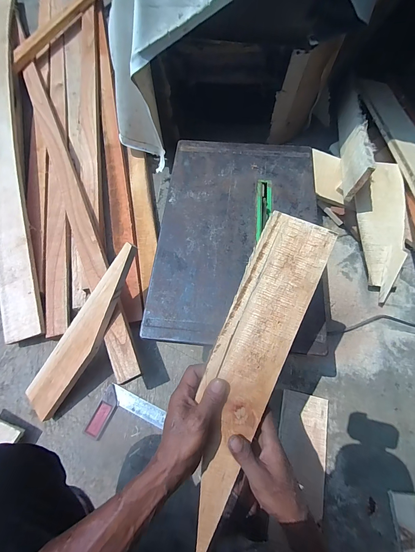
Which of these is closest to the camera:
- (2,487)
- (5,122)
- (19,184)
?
(2,487)

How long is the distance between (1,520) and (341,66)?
4.575ft

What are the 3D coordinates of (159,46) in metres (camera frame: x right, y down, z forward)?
(-0.103, -0.489, 0.569)

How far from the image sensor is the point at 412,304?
0.731 metres

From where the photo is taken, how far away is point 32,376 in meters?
0.660

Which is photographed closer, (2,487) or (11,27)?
(2,487)

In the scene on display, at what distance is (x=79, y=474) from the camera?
0.586 meters

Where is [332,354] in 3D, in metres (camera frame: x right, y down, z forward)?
(0.321, 0.202, 0.688)

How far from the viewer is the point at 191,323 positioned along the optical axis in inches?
19.19

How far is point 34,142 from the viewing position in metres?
0.989

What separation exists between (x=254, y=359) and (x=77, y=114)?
1.161 meters

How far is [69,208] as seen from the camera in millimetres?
788

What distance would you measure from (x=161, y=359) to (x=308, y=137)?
0.918 m

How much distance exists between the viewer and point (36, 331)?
0.668 meters

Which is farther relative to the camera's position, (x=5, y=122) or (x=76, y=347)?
(x=5, y=122)

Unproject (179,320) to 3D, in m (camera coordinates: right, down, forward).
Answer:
(-0.051, 0.081, 0.490)

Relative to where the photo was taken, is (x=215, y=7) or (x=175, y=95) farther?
(x=175, y=95)

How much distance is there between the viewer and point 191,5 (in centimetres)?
54.3

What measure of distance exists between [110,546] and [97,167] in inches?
36.83

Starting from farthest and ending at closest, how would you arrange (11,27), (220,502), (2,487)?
(11,27) > (220,502) > (2,487)

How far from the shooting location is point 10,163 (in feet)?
2.743

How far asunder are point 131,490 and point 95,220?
0.679 meters

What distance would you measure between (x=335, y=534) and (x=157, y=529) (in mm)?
358
